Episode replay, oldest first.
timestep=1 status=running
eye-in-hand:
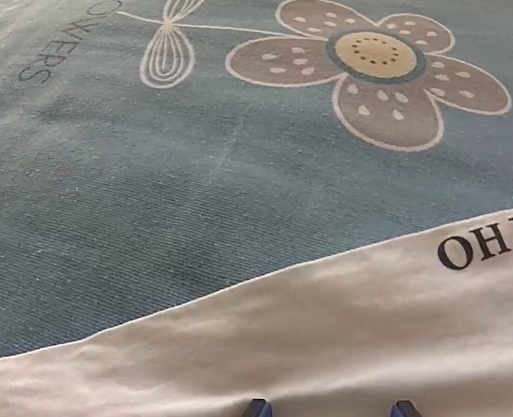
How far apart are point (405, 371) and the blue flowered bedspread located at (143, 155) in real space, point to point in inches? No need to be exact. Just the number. 6
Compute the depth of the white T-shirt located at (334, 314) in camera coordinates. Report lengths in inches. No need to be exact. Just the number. 7
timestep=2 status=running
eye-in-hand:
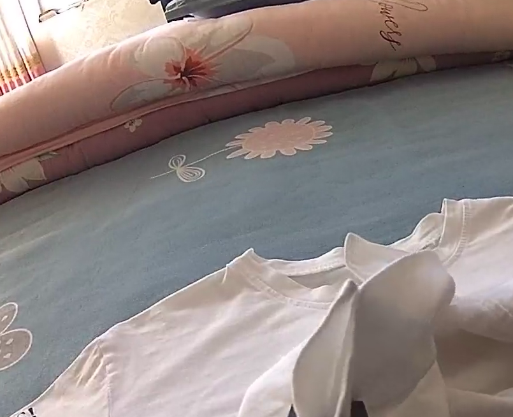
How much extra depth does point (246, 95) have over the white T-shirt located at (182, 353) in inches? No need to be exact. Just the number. 19
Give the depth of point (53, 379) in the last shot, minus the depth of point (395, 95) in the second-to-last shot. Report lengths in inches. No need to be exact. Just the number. 3
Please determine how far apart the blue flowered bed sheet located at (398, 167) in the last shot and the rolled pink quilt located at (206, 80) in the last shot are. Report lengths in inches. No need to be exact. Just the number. 16
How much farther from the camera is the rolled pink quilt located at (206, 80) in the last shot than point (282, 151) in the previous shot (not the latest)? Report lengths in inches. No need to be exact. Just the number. 21
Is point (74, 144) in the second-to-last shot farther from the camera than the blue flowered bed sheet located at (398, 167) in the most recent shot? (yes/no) No.
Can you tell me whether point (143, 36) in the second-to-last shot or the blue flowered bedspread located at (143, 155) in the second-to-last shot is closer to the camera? blue flowered bedspread located at (143, 155) in the second-to-last shot
